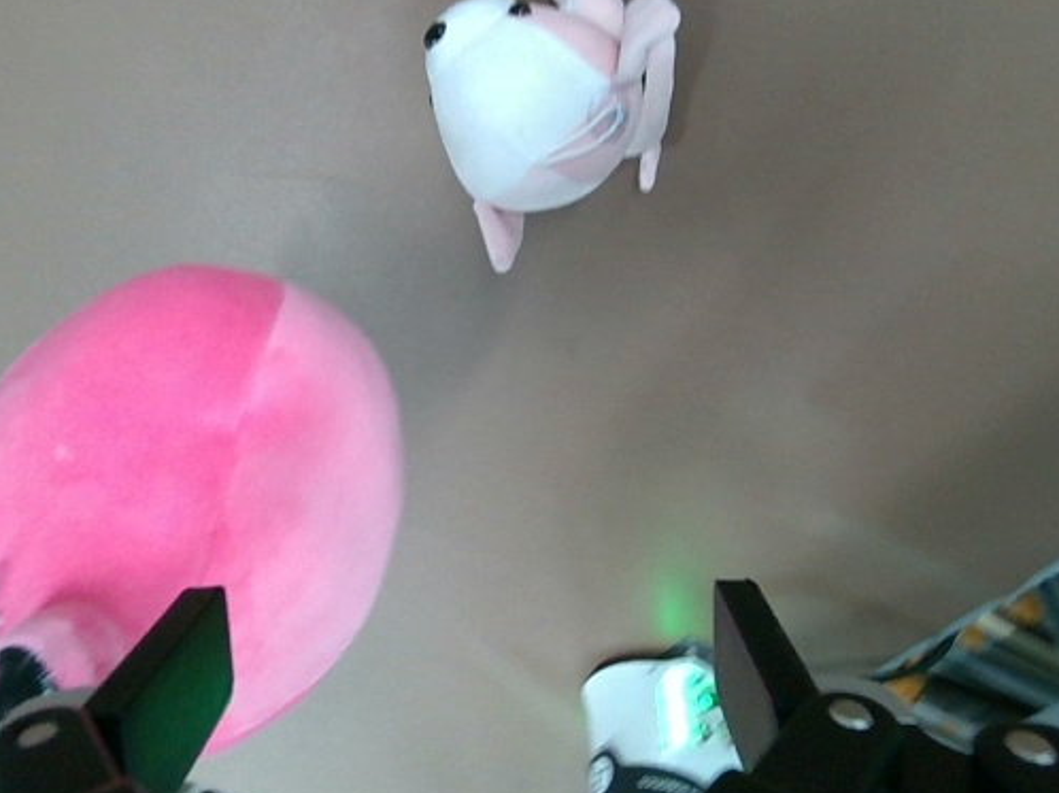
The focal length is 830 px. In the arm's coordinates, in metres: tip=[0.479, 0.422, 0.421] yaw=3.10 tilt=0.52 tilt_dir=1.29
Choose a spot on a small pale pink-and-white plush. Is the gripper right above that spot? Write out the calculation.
Small pale pink-and-white plush: pixel (534, 105)
Going straight down, the gripper lands at: (575, 89)
Error right in the image ≈ -0.018 m
Error up in the image ≈ -0.006 m
Image right, in the arm's axes = (cos(yaw), sin(yaw)) = (cos(3.10), sin(3.10)) = (-0.999, 0.042)
Image up, in the arm's axes = (-sin(yaw), cos(yaw)) = (-0.042, -0.999)
Move = error right · image right + error up · image up = -0.018 · (-0.999, 0.042) + (-0.006) · (-0.042, -0.999) = (0.018, 0.005) m
Target = tip + move = (0.479, 0.422) + (0.018, 0.005) = (0.497, 0.427) m
Length of the move = √(0.018² + 0.005²) = 0.019 m
Lined up (within 0.02 m)? 0.019 < 0.02, so yes
